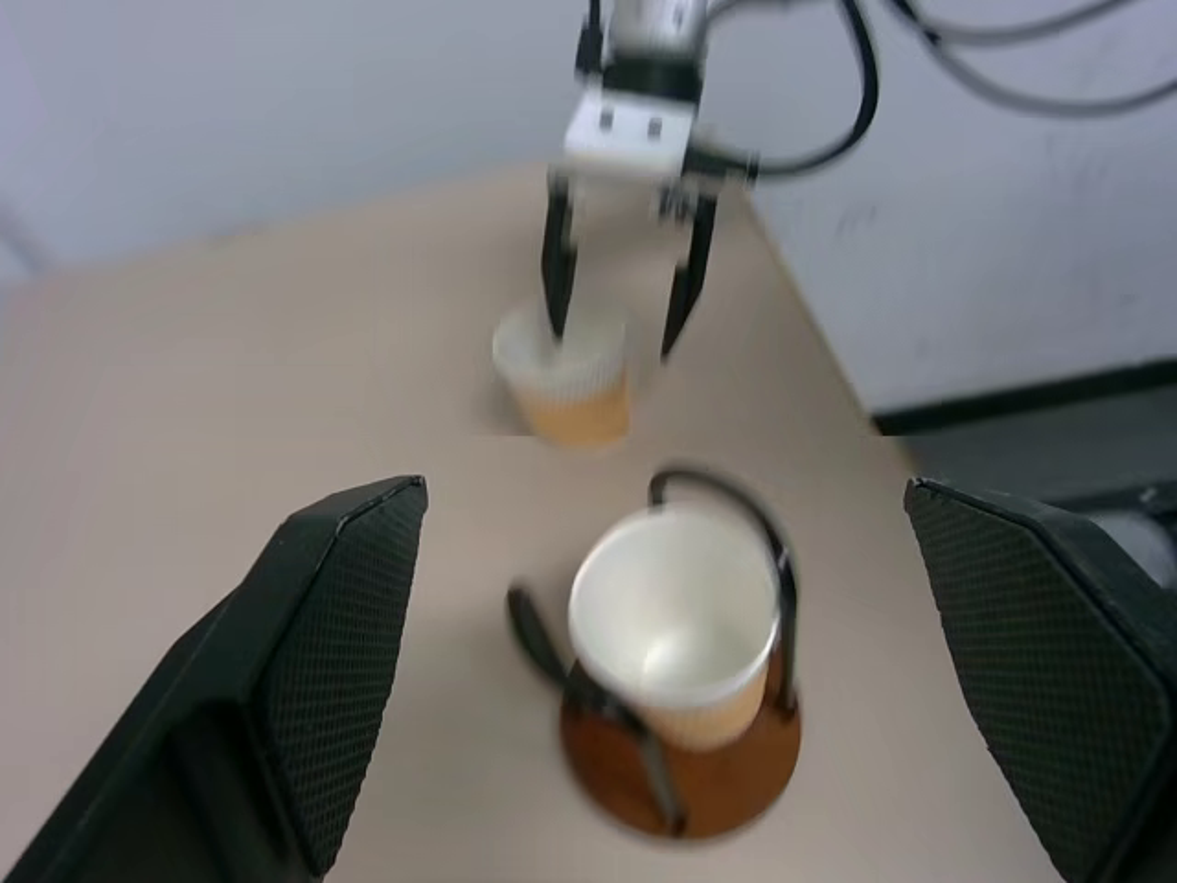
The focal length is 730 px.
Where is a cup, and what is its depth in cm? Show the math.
Location: (571, 385)
Endpoints: (501, 375), (626, 372)
Apparent size = sqrt((626 - 501)^2 + (375 - 372)^2) = 125 px
True size ≈ 6.4 cm
Depth = focal length * true size / apparent size = 730 * 6.4 / 125 = 37.4 cm
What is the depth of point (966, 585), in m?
0.088
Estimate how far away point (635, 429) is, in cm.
43.2
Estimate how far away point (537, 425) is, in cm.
41.7
